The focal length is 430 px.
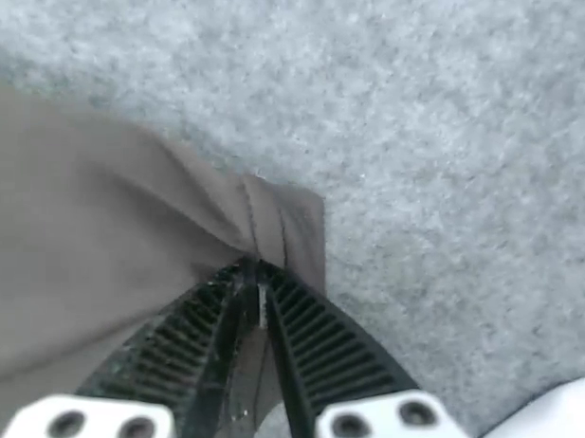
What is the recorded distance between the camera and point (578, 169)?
0.376 ft

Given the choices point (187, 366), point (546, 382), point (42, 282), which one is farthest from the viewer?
point (546, 382)

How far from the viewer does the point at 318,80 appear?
0.345 ft

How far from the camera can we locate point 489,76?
4.21 inches

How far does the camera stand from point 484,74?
10.7 centimetres

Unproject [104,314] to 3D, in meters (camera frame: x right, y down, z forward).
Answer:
(-0.050, 0.025, 0.114)

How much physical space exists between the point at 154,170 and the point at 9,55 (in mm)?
42

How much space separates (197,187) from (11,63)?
0.171 ft

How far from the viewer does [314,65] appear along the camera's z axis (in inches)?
4.10

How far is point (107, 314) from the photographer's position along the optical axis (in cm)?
11.4

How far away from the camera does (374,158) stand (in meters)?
0.111

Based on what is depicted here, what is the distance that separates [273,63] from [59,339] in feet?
0.299

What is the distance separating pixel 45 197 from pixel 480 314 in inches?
4.79

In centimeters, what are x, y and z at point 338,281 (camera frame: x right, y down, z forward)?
(1.3, 1.7, 12.1)

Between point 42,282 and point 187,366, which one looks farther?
point 42,282

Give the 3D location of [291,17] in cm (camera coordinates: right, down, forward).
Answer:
(0.0, -4.7, 10.1)

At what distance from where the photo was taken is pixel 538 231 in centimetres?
11.9

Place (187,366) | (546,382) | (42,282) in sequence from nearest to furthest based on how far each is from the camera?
(187,366) → (42,282) → (546,382)

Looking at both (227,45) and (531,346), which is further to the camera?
(531,346)

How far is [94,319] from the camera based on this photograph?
0.375 feet

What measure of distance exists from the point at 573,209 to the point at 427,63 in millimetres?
57

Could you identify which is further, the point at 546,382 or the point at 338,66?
the point at 546,382

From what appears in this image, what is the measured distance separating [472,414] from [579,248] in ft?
0.195
